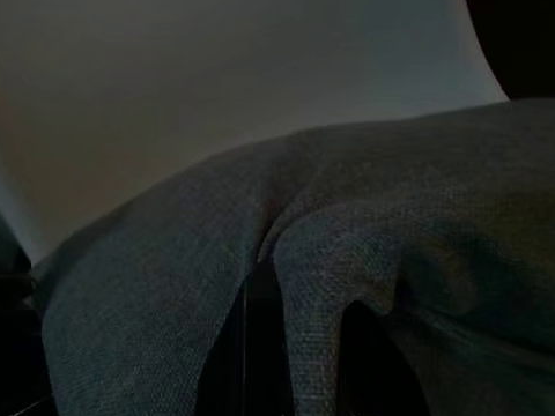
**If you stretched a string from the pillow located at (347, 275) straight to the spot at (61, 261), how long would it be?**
10.2 centimetres

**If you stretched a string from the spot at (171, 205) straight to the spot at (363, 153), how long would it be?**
5.8 centimetres

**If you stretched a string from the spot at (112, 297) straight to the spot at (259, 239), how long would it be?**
4.2 centimetres

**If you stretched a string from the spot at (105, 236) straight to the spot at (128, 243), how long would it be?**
1.4 centimetres

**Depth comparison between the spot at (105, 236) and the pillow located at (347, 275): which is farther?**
The spot at (105, 236)

